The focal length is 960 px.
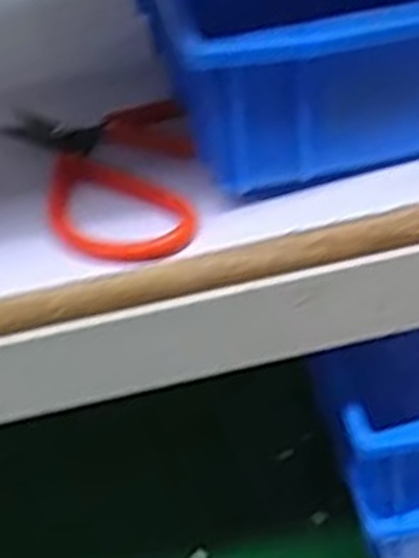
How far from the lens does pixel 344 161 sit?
0.34 metres

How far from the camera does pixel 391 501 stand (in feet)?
1.38

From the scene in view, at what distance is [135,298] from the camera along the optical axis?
0.34 meters

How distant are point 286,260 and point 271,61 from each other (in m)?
0.07

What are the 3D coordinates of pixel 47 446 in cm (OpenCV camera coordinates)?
(-10.7, 11.0, 65.7)

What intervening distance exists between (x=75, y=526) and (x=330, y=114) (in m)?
0.42

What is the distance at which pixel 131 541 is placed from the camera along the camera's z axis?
2.193 feet

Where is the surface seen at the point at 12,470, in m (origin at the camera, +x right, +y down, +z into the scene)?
(-0.129, 0.124, 0.649)

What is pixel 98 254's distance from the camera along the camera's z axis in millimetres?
340

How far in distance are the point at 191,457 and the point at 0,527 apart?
5.19 inches

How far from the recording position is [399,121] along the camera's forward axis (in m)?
0.34

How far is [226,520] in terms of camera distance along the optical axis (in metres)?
0.67

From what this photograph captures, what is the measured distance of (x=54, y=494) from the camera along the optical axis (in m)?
0.66

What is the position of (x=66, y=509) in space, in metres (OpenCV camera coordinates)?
(-0.094, 0.151, 0.658)

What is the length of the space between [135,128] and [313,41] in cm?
11.8

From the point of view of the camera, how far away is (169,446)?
675 millimetres
